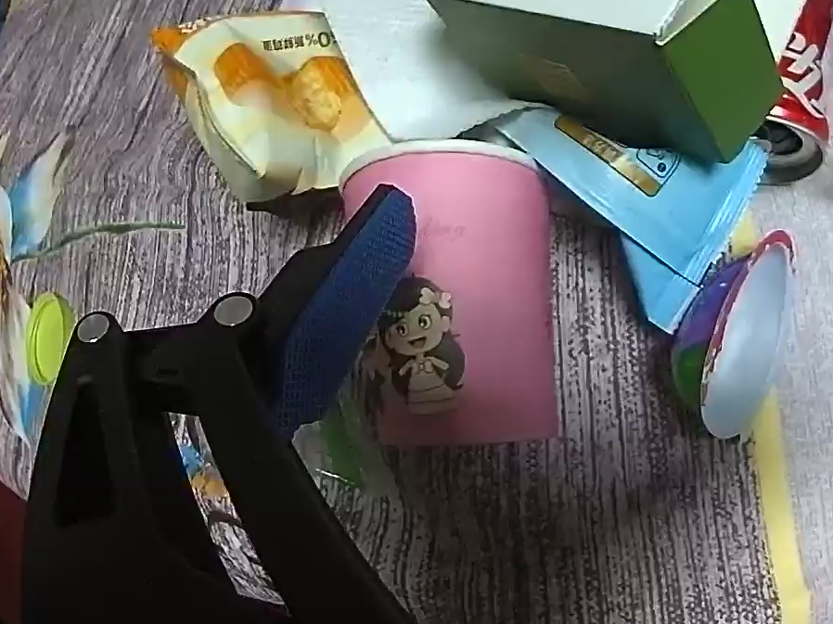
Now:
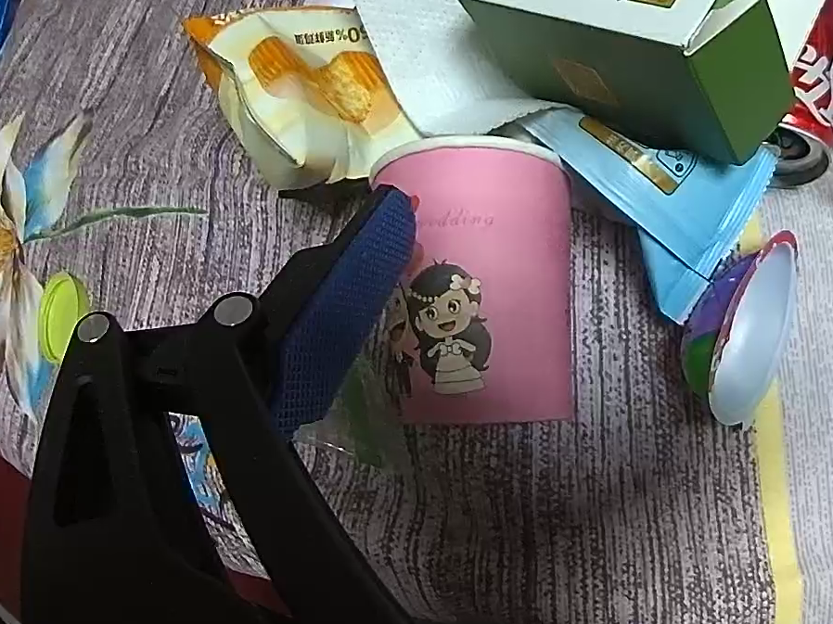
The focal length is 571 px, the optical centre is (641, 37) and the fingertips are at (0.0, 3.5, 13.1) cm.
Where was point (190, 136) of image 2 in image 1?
[167, 150]
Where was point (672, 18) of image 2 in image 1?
[643, 4]
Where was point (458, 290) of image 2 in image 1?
[428, 305]
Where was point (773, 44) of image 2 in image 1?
[755, 30]
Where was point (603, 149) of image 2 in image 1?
[580, 150]
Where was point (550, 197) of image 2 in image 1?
[526, 202]
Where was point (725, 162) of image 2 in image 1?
[711, 160]
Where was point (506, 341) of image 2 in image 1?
[481, 357]
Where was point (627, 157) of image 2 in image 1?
[605, 157]
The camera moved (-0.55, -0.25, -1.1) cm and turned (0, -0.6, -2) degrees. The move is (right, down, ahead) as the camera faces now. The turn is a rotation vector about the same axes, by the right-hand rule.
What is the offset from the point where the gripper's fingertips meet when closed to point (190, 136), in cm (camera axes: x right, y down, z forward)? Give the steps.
In image 1: (167, 150)
Lens distortion: too large to triangulate
Depth by eye ≈ 22.9 cm
Right of the camera ≈ -23.9 cm
Down from the camera ≈ 5.3 cm
Offset = (right, down, depth) - fingertips = (-23.9, 5.3, 22.9) - (0.0, 3.5, 13.1) = (-23.9, 1.8, 9.8) cm
Between the fingers? no
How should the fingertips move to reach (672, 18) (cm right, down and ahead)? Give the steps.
In image 1: (643, 4)
Lens distortion: small
Corrected for the turn = (643, 4) rotated by (0, 0.6, 2) degrees = (650, 4)
Parallax in x = 650 - 672 = -22 px
Pixels from centre = 650 - 641 = 9 px
Depth = (focal length * move right - pixels from centre * move ahead) / parallax = (571 * (-0.55) - 9 * (-1.1)) / (-22) = (-314.05 - (-9.9)) / (-22) = -304.15 / (-22) = 13.8 cm
Right of the camera = (x - centre x) * depth / focal length = (672 - 641) * 13.8 / 571 = 0.7 cm
Down from the camera = (y - centre y) * depth / focal length = (18 - 37) * 13.8 / 571 = -0.5 cm
Offset = (right, down, depth) - fingertips = (0.7, -0.5, 13.8) - (0.0, 3.5, 13.1) = (0.7, -4.0, 0.7) cm
Between the fingers? no
